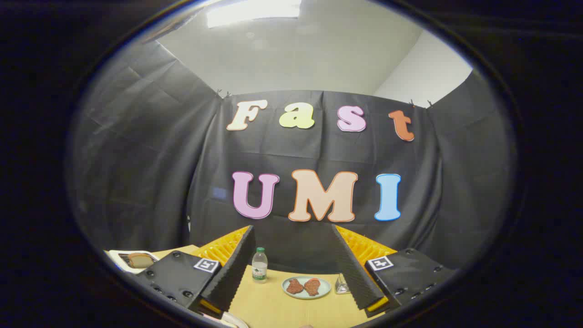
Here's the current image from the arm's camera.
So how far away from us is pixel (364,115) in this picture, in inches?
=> 35.9in
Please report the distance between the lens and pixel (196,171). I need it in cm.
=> 83.6cm
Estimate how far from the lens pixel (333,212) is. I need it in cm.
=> 72.0cm
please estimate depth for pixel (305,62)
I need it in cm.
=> 168.0cm
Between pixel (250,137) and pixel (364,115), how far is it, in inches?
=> 31.6in
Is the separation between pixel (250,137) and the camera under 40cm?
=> nope
